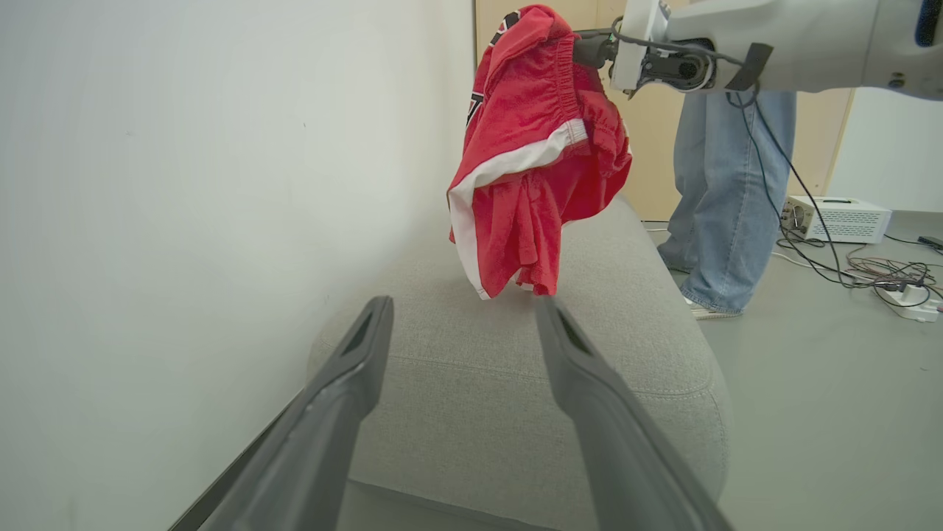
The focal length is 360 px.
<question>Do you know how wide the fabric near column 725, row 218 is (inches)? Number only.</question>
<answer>11.0</answer>
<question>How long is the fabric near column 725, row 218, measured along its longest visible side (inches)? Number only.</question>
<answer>21.8</answer>
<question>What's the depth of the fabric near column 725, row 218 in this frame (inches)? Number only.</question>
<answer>39.3</answer>
